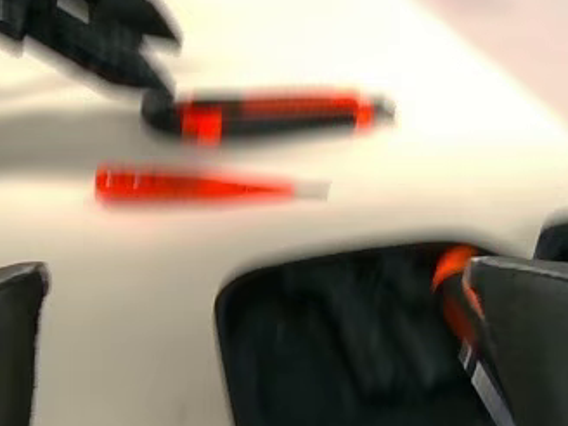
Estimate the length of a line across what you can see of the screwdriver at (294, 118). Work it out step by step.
Real size ≈ 14.3 cm
Edges: (142, 117), (378, 119)
Size in the image = sqrt((378 - 142)^2 + (119 - 117)^2) = 236 px
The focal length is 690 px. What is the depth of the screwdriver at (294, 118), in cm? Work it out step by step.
Distance from the camera = focal length * real size / size in the image = 690 * 14.3 / 236 = 41.8 cm
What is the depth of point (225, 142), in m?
0.396
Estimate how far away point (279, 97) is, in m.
0.403
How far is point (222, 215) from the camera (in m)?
0.348
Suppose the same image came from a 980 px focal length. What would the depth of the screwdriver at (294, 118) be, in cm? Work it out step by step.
Distance from the camera = focal length * real size / size in the image = 980 * 14.3 / 236 = 59.4 cm
